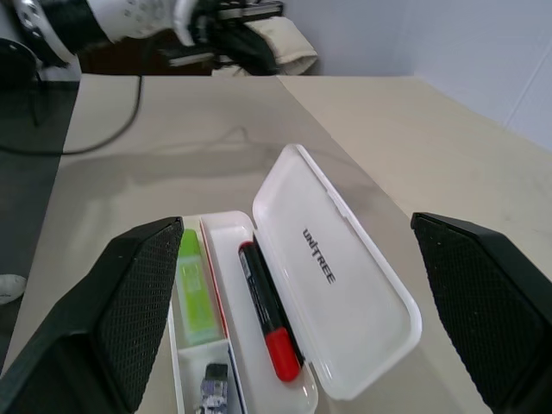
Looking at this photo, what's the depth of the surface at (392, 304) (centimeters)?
18.3cm.
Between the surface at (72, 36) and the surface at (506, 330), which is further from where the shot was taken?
The surface at (72, 36).
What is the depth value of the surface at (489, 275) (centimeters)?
6.8cm.
